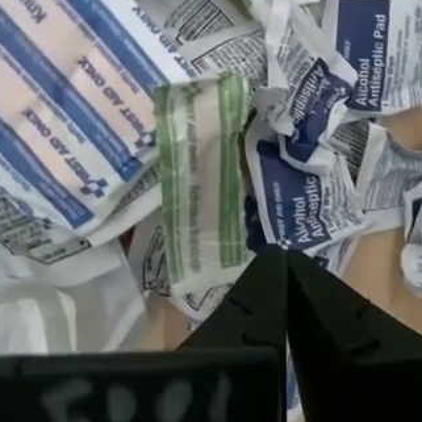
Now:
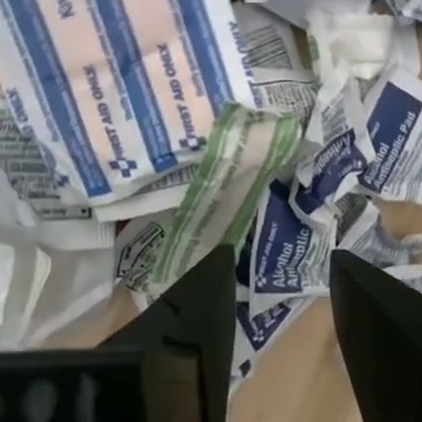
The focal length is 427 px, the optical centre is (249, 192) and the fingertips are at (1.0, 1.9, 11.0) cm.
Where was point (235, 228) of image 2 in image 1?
[227, 204]
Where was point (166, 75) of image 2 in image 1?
[97, 86]
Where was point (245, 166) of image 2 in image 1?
[204, 140]
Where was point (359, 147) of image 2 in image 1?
[336, 74]
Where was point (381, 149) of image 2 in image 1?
[362, 65]
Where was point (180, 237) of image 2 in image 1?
[178, 231]
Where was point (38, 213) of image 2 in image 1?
[40, 260]
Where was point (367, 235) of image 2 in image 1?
[384, 158]
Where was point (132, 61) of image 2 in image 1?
[61, 87]
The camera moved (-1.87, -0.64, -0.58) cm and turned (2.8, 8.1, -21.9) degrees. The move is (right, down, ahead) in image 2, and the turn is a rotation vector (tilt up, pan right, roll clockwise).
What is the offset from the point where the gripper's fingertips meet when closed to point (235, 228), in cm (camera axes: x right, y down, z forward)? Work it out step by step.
In image 1: (227, 204)
Lens distortion: small
Without the rotation = (227, 204) rotated by (-2.8, -8.1, 21.9) degrees = (160, 204)
Disparity in x = 160 − 235 = -75 px
Pixels from centre = 160 − 249 = -89 px
Depth = (focal length × move right − pixels from centre × move ahead) ÷ disparity = (427 × (-1.87) − (-89) × (-0.58)) ÷ (-75) = (-798.49 − 51.62) ÷ (-75) = -850.11 ÷ (-75) = 11.3 cm
Right of the camera = (x − centre x) × depth ÷ focal length = (235 − 249) × 11.3 ÷ 427 = -0.4 cm
Down from the camera = (y − centre y) × depth ÷ focal length = (228 − 192) × 11.3 ÷ 427 = 1.0 cm
Offset = (right, down, depth) − fingertips = (-0.4, 1.0, 11.3) − (1.0, 1.9, 11.0) = (-1.4, -0.9, 0.3) cm
If I closed now, would that point be between the fingertips? maybe
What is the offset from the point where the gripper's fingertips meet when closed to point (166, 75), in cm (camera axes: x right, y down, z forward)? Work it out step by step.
In image 1: (97, 86)
Lens distortion: small
Without the rotation = (97, 86) rotated by (-2.8, -8.1, 21.9) degrees = (79, 40)
Disparity in x = 79 − 166 = -87 px
Pixels from centre = 79 − 249 = -170 px
Depth = (focal length × move right − pixels from centre × move ahead) ÷ disparity = (427 × (-1.87) − (-170) × (-0.58)) ÷ (-87) = (-798.49 − 98.6) ÷ (-87) = -897.09 ÷ (-87) = 10.3 cm
Right of the camera = (x − centre x) × depth ÷ focal length = (166 − 249) × 10.3 ÷ 427 = -2.0 cm
Down from the camera = (y − centre y) × depth ÷ focal length = (75 − 192) × 10.3 ÷ 427 = -2.8 cm
Offset = (right, down, depth) − fingertips = (-2.0, -2.8, 10.3) − (1.0, 1.9, 11.0) = (-3.0, -4.7, -0.7) cm
If I closed now, would that point be between the fingertips? no
